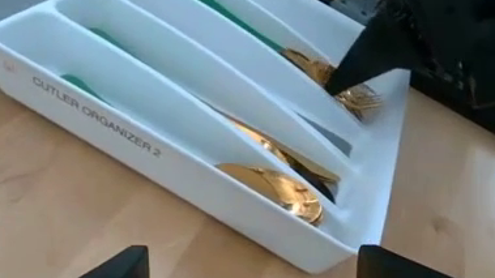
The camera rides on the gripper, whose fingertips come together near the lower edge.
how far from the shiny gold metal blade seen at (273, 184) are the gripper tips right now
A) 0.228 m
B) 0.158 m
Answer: B
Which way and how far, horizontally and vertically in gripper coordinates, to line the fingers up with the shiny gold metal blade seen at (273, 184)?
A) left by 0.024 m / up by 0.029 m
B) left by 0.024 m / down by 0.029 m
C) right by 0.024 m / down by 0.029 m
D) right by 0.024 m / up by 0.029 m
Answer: C
